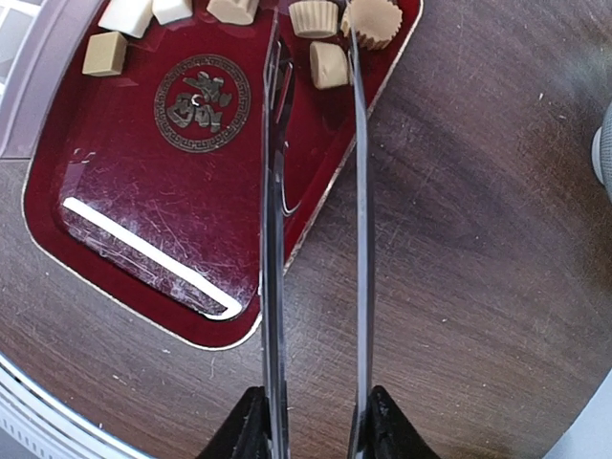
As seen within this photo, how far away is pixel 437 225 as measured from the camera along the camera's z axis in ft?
0.58

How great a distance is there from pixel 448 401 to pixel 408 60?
0.23 metres

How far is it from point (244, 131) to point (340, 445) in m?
0.22

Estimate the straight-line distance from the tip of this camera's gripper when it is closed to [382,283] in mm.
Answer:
100

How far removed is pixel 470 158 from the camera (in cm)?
17.0

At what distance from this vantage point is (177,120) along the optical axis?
159mm

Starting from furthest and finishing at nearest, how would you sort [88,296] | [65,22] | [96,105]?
1. [88,296]
2. [96,105]
3. [65,22]

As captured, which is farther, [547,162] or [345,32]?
[547,162]

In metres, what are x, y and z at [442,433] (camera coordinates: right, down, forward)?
(0.104, 0.163, 0.206)

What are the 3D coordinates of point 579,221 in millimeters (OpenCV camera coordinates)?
(196, -4, 180)

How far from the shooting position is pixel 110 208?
166 mm

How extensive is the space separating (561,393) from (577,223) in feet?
0.54

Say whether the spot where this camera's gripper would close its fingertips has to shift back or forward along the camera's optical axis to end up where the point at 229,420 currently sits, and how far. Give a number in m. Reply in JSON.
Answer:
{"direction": "back", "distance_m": 0.021}

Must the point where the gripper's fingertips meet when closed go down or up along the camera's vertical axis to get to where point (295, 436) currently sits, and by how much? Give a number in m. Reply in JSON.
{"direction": "down", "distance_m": 0.096}

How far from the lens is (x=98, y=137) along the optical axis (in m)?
0.16

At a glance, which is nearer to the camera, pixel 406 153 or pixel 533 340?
pixel 406 153

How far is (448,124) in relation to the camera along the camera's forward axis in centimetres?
16.7

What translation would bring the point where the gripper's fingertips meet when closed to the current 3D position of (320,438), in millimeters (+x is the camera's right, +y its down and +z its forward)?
(6, 99, 109)

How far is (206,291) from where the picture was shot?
0.579 ft

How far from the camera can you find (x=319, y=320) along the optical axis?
0.604ft

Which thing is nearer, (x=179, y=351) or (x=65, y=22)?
(x=65, y=22)

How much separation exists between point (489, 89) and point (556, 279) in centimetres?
14.2

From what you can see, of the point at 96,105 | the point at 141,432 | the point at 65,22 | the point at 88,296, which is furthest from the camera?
the point at 141,432

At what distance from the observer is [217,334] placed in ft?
0.56

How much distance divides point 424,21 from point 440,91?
44 mm

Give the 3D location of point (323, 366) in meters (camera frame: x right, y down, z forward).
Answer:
(0.008, 0.087, 0.190)

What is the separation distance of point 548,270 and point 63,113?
33.2 centimetres
